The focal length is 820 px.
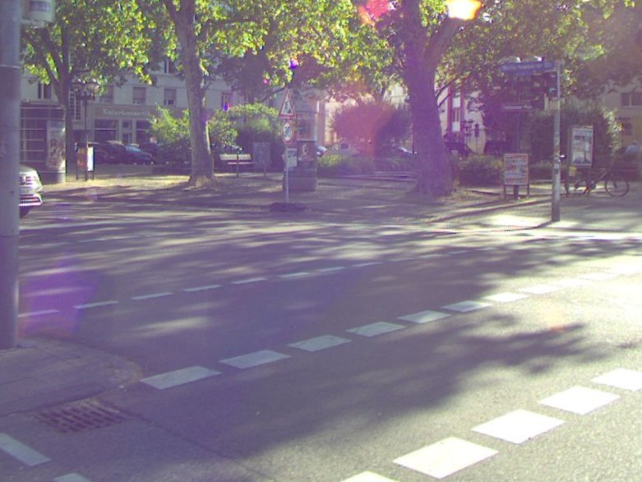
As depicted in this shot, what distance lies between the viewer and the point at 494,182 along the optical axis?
84.6 feet

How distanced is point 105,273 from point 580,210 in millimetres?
13482

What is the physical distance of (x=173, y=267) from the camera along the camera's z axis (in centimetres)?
955

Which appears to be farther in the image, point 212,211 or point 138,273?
point 212,211

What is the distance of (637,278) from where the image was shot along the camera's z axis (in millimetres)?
9770

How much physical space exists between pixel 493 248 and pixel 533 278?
2.52 m

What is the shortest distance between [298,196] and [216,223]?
7.70m

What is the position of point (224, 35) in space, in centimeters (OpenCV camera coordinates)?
(-426, -877, 3575)

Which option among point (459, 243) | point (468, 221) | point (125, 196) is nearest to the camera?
point (459, 243)

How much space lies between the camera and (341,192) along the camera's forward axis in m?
24.3

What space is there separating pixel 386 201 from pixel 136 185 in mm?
8774

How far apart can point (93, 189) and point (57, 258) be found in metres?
15.1

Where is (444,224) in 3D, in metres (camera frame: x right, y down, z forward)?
(2.20, -0.33, 16.07)

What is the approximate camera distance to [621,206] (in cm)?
2070

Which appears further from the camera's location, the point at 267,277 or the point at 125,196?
the point at 125,196

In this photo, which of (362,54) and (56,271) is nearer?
(56,271)

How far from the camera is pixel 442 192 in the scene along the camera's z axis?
24.1 m

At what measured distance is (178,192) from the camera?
2346cm

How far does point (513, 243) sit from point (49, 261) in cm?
667

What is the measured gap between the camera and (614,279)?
9.53m

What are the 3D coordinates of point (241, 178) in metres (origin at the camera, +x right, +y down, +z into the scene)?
(-2.97, -2.22, 30.41)

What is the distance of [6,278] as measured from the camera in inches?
338

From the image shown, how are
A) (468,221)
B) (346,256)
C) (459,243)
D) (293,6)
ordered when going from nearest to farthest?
(346,256) < (459,243) < (468,221) < (293,6)
